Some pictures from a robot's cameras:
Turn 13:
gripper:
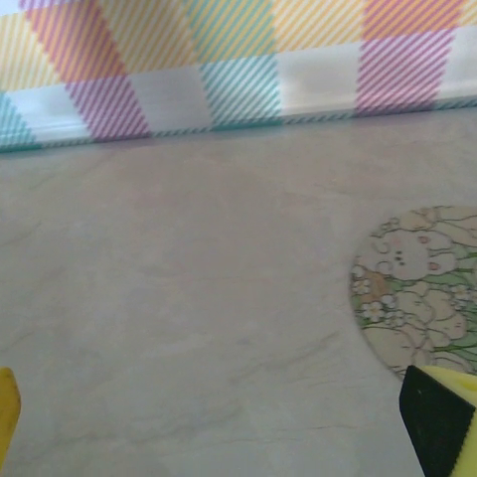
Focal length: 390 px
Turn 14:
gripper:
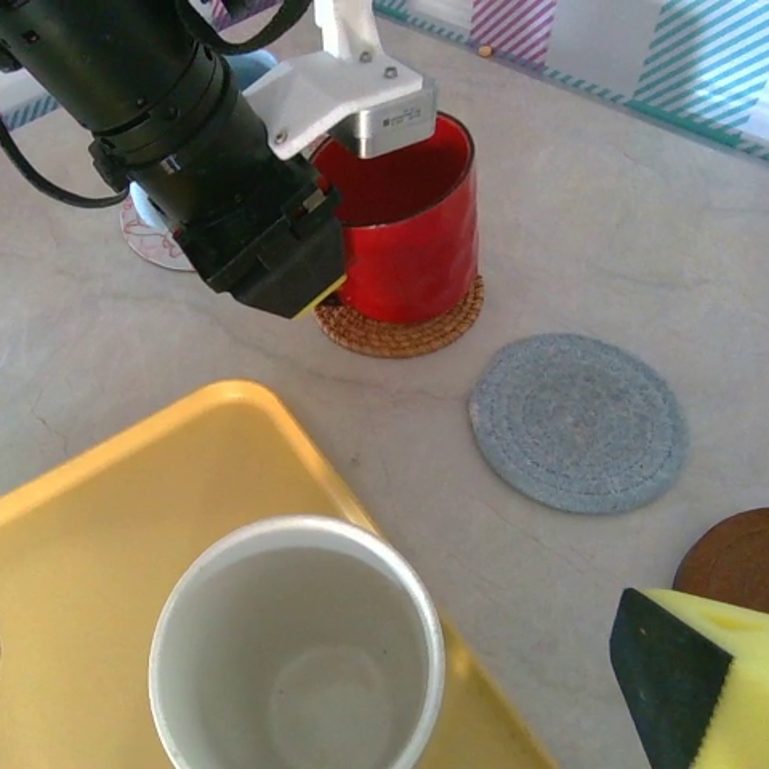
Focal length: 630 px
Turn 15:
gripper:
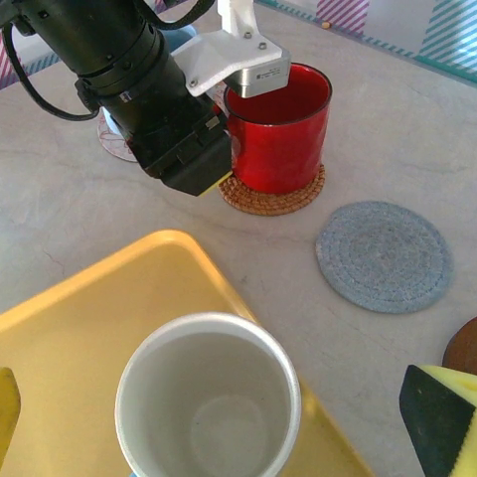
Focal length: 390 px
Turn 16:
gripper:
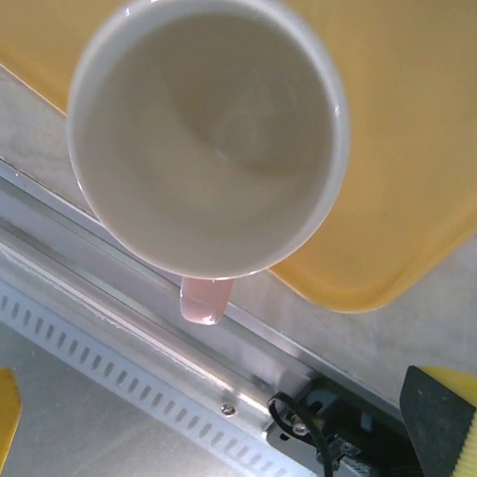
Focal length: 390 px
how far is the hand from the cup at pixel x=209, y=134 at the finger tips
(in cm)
14.6 cm
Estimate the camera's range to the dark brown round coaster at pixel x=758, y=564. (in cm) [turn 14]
26.2 cm
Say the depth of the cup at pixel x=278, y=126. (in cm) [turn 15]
29.7 cm
